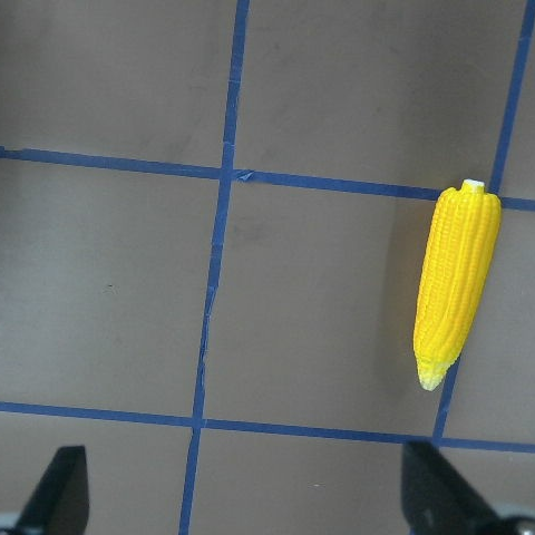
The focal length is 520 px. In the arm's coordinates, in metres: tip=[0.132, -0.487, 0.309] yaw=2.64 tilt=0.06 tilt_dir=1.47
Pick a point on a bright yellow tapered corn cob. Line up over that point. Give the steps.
Bright yellow tapered corn cob: at (466, 214)
Where the gripper would land: (210, 277)
Offset right in the picture ~ 0.205 m
Offset up in the picture ~ 0.054 m
Picture right, in the arm's axes = (cos(yaw), sin(yaw)) = (cos(2.64), sin(2.64)) = (-0.877, 0.481)
Picture up, in the arm's axes = (-sin(yaw), cos(yaw)) = (-0.481, -0.877)
Move = offset right * picture right + offset up * picture up = 0.205 * (-0.877, 0.481) + 0.054 * (-0.481, -0.877) = (-0.206, 0.051) m
Target = tip + move = (0.132, -0.487) + (-0.206, 0.051) = (-0.074, -0.436) m
Distance to move = sqrt((-0.206)**2 + 0.051**2) = 0.212 m
Lined up before the move (within 0.02 m)? 0.212 >= 0.02, so no
